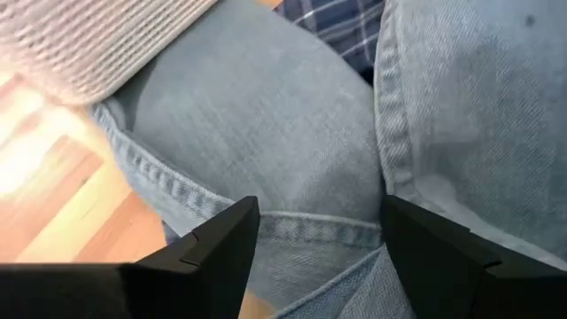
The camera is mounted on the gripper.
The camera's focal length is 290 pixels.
Input: depth of point (150, 236)
Output: 0.147 m
Input: Looking at this photo, what's the depth of point (235, 265)?
Output: 0.079 m
Input: Quick sanity check: point (360, 195) more than 0.2 m out from the camera?
Output: no
Input: Work out how much farther point (245, 191) lies from the camera than point (314, 306) does.
Output: 0.027 m
Input: What's the range from the camera to point (167, 155)?
Output: 0.153 m
Input: How far would I have to move to get from point (235, 265) to point (314, 306) in a straight line?
Output: 0.047 m
Input: Need depth of point (174, 25) from the camera.
Output: 0.168 m
